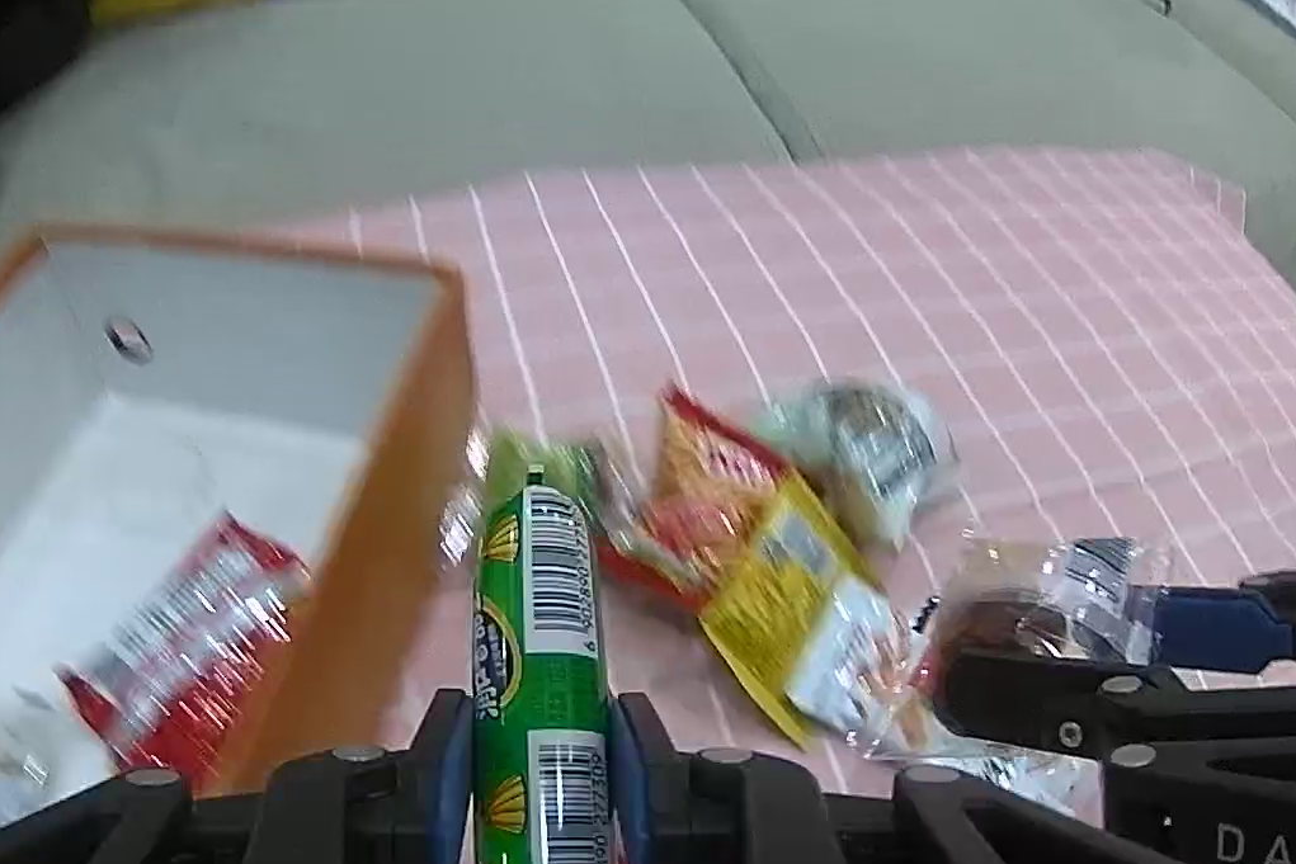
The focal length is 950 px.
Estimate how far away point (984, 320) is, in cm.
51.2
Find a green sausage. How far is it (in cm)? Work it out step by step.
Pixel: (540, 697)
Edge pixels: (473, 706), (609, 703)
Span in pixels = √((609 - 473)² + (706 - 703)²) = 136 px
Real span ≈ 2.1 cm
Distance from the camera = focal length × real span / span in pixels = 950 × 2.1 / 136 = 14.7 cm
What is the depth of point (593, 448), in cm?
40.2
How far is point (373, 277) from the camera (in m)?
0.365
